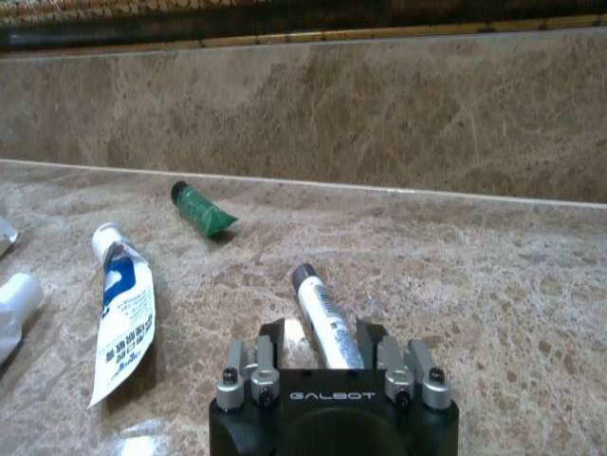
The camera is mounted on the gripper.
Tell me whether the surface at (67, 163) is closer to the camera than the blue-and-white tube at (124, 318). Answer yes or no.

No

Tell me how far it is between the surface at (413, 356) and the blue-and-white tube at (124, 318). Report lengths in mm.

219 mm

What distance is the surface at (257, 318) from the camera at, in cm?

24.9 cm

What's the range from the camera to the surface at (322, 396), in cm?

12.9 cm

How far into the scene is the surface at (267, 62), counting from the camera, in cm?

34.3 cm

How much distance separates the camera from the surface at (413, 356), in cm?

14.9 cm

